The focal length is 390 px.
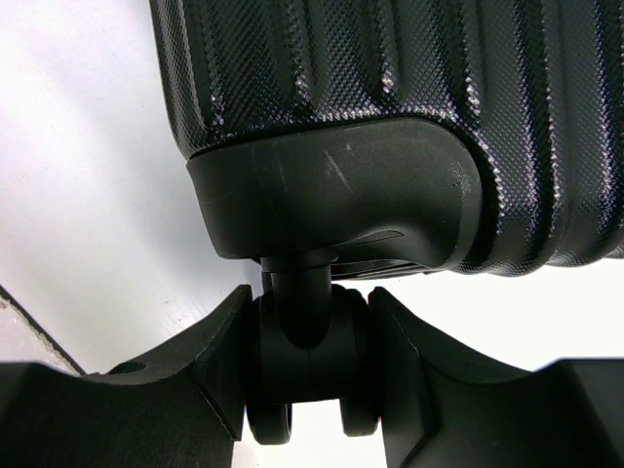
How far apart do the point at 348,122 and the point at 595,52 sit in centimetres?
7.0

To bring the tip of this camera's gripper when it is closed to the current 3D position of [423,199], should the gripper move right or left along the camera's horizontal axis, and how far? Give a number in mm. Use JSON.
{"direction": "right", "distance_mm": 30}

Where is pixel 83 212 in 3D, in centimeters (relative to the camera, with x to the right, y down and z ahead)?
(-17.6, -2.0, 28.4)

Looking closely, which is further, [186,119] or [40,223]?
[40,223]

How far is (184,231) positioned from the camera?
0.956 feet

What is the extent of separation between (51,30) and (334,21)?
0.284m

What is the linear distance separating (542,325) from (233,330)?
12.24 inches

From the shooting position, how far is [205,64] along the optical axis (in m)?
0.092

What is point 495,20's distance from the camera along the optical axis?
96 mm

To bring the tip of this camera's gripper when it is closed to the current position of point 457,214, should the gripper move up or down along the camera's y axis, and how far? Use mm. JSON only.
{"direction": "up", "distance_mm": 28}

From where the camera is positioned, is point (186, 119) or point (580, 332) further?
point (580, 332)

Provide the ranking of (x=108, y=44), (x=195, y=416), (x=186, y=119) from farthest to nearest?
(x=108, y=44)
(x=186, y=119)
(x=195, y=416)

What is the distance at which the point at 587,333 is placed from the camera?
32.9 centimetres

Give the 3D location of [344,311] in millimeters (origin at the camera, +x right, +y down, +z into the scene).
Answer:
(8, 22, 118)

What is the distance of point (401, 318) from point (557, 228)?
1.95 inches

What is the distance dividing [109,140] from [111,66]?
0.176 ft

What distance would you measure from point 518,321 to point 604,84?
0.262m

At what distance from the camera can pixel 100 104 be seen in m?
0.279

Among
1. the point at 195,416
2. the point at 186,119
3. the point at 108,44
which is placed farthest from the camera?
the point at 108,44

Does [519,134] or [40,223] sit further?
[40,223]

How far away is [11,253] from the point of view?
0.923 ft

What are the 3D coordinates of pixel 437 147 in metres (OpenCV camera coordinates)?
(0.030, -0.023, 0.098)

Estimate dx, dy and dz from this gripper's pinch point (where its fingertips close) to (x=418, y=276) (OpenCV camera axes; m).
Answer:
(0.083, 0.009, 0.159)

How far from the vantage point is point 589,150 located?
0.103 meters

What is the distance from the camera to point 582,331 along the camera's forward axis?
0.328 metres

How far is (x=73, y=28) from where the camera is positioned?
0.899ft

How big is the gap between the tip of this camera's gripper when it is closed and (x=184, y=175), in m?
0.185
